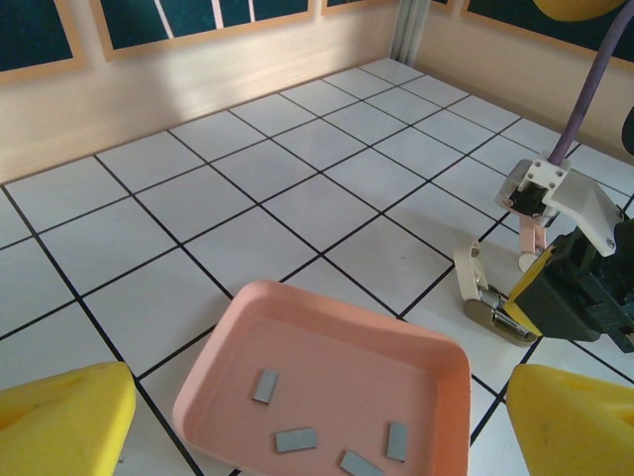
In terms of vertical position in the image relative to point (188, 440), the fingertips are further up.
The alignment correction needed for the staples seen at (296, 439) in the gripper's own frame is 1.5 centimeters left and 17.1 centimeters down.
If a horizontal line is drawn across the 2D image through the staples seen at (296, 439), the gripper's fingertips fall above it.
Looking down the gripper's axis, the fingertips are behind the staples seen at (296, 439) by 11.2 centimeters.
